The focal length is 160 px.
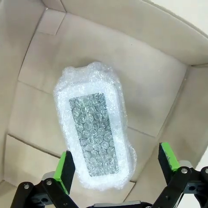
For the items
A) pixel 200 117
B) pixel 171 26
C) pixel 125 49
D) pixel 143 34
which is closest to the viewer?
pixel 171 26

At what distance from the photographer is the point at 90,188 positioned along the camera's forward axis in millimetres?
200

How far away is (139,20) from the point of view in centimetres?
15.1

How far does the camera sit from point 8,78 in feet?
0.637

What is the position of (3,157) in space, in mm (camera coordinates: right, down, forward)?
(-197, 104, 249)

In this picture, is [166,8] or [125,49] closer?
[166,8]

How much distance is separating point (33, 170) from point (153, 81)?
0.849ft

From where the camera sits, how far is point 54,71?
22.1 centimetres

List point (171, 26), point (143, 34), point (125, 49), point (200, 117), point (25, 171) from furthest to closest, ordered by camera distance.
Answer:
point (25, 171) → point (125, 49) → point (143, 34) → point (200, 117) → point (171, 26)

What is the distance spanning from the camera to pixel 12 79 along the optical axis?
0.683 ft

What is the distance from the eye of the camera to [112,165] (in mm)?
190

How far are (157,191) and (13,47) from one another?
27.4 cm

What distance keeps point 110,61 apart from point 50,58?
8.8 cm

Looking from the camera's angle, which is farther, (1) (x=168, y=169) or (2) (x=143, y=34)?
(2) (x=143, y=34)

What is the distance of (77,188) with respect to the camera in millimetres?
256

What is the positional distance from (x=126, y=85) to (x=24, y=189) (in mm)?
185

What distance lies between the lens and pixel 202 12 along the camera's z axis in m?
0.107

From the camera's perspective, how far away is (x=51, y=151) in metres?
0.244

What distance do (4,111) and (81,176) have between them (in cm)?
15.6

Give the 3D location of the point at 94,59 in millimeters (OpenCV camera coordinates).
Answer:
(-14, -64, 218)

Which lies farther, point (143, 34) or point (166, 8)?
point (143, 34)

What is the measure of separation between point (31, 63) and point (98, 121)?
0.139 m

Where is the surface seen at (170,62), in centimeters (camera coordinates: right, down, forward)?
(10.1, -6.3, 21.6)
